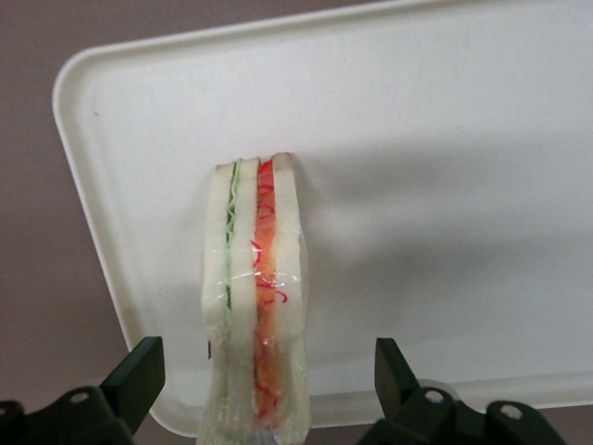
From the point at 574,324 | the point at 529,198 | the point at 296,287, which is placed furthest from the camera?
the point at 574,324

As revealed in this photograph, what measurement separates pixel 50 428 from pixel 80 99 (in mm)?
182

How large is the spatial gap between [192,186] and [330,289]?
0.111m

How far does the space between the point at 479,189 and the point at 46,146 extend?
0.874 feet

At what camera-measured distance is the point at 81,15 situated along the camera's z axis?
198 millimetres

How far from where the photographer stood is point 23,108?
214mm

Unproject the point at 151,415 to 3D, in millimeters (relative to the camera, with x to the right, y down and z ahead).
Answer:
(-115, 147, 278)

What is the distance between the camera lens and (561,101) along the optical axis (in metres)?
0.201

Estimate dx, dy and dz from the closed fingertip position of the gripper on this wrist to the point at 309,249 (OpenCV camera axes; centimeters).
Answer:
(1.9, -3.8, 6.7)

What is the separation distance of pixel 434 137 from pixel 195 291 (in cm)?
18.1

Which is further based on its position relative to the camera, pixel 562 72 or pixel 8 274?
pixel 8 274

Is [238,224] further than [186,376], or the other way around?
[186,376]

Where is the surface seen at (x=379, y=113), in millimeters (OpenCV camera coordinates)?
(46, -65, 206)

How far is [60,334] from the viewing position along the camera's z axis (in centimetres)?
26.0

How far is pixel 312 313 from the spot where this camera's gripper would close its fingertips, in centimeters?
8.4

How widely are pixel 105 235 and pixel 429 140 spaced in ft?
0.689

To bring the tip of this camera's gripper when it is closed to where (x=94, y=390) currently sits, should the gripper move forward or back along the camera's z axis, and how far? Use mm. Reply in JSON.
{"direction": "back", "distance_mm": 55}

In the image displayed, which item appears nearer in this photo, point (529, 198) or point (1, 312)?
point (529, 198)

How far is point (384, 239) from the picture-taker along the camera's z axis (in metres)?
0.228

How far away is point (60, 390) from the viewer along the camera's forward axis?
275 millimetres

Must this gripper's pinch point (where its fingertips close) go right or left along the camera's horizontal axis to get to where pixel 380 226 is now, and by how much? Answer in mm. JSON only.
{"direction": "right", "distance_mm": 63}

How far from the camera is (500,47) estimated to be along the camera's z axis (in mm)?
194

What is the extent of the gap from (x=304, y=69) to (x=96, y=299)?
8.15 inches

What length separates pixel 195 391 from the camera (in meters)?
0.269

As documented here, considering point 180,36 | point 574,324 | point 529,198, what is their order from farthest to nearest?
point 574,324 > point 529,198 > point 180,36

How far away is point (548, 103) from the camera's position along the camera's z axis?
0.202 m

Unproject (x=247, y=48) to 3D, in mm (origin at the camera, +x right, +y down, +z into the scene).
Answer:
(-28, -99, 198)
